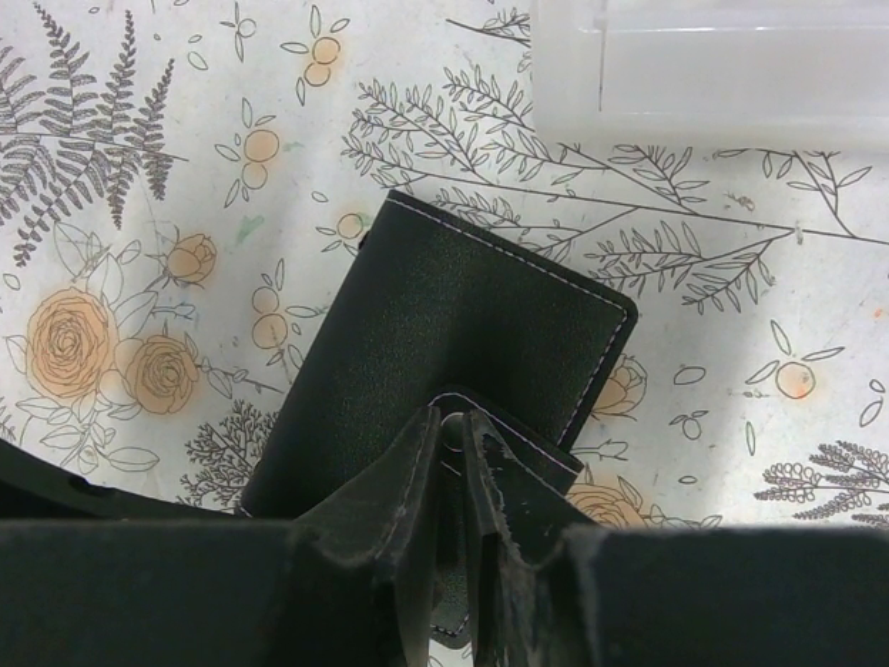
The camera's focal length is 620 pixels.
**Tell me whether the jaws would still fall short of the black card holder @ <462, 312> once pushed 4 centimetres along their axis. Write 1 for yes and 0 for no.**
0

